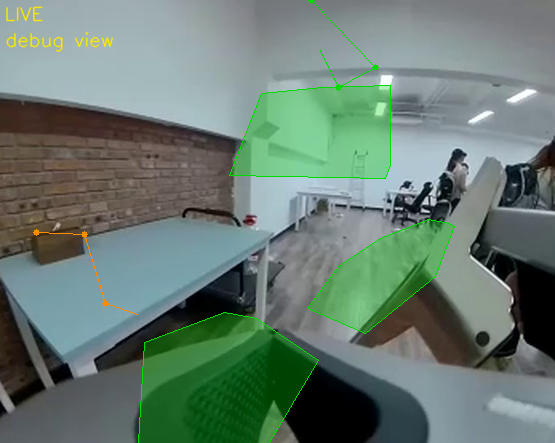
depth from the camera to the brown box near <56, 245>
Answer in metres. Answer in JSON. {"answer_m": 0.72}
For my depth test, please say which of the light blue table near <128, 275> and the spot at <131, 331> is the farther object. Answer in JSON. {"answer": "light blue table near <128, 275>"}
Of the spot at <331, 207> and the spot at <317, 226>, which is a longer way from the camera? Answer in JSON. {"answer": "spot at <331, 207>"}
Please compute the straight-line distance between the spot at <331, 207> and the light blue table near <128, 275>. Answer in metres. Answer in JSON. {"answer_m": 5.75}
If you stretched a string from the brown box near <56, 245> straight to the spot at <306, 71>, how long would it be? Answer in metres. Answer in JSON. {"answer_m": 2.35}
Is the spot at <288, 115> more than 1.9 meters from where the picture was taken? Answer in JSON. {"answer": true}
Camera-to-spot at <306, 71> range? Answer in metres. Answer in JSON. {"answer_m": 2.08}
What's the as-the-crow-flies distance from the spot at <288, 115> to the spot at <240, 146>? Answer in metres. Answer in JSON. {"answer_m": 1.28}
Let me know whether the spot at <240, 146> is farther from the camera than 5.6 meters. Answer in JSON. {"answer": false}
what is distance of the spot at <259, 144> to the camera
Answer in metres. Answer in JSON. {"answer_m": 2.44}
